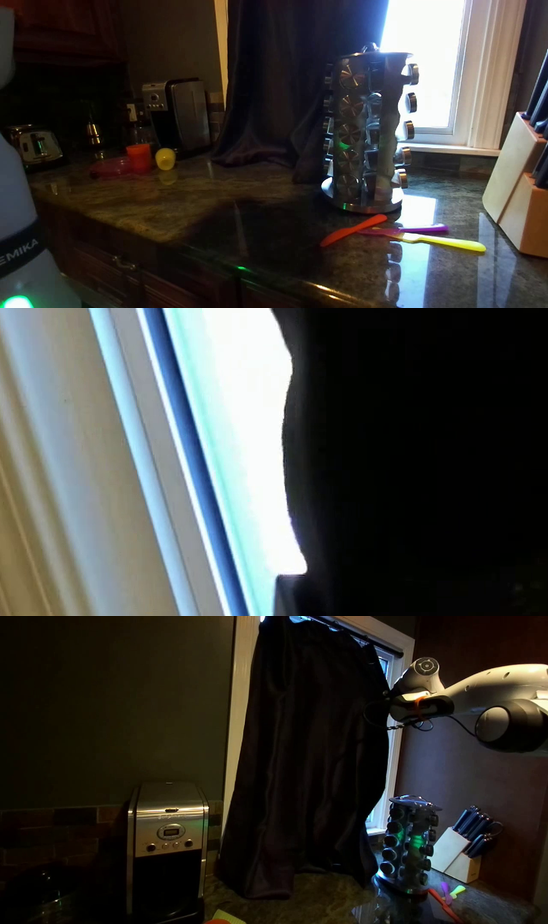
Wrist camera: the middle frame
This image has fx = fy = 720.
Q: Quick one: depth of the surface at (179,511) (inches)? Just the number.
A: 15.2
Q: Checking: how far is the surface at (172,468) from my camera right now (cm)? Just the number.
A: 38.3
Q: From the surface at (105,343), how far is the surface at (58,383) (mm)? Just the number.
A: 33
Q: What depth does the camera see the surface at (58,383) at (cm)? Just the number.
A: 37.1
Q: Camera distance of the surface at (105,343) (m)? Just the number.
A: 0.373
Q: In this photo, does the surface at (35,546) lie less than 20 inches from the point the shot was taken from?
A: yes
